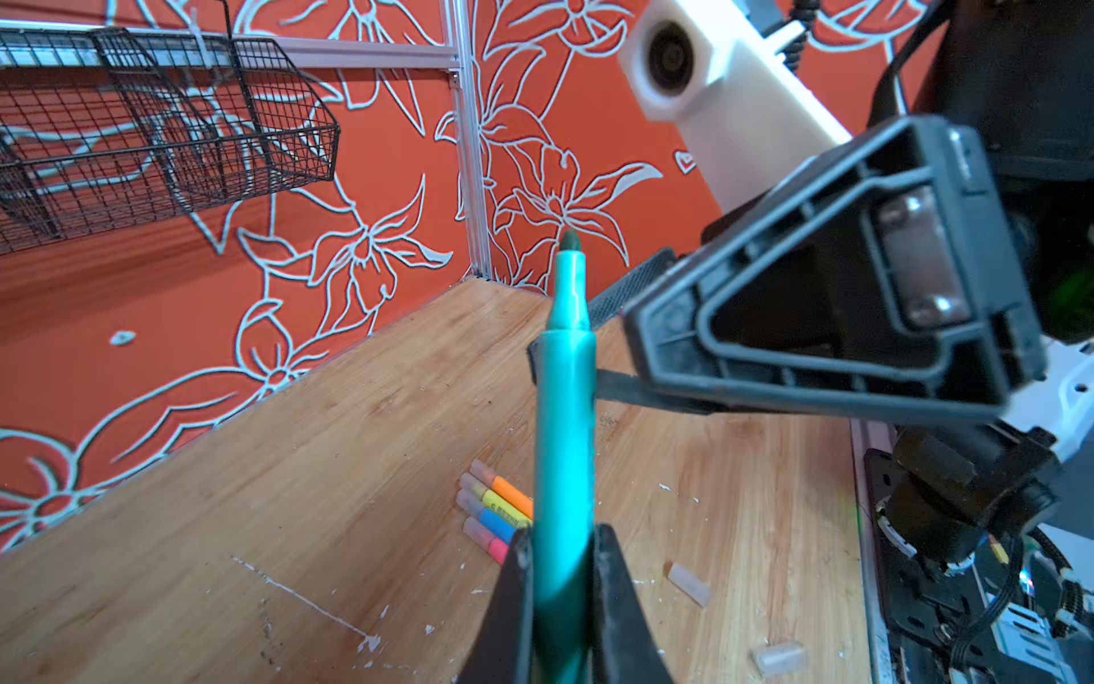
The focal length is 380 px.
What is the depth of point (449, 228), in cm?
81.9
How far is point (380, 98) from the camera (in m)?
0.616
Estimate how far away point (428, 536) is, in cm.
37.8
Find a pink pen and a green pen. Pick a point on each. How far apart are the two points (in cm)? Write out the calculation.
Pink pen: at (480, 530), depth ≈ 37.0 cm
Green pen: at (567, 340), depth ≈ 9.1 cm
Offset across the image ≈ 19.5 cm
Depth offset = 37.0 - 9.1 = 27.9 cm
Straight-line distance = √(offset across the image² + depth offset²) = √(19.5² + 27.9²) = 34.0 cm
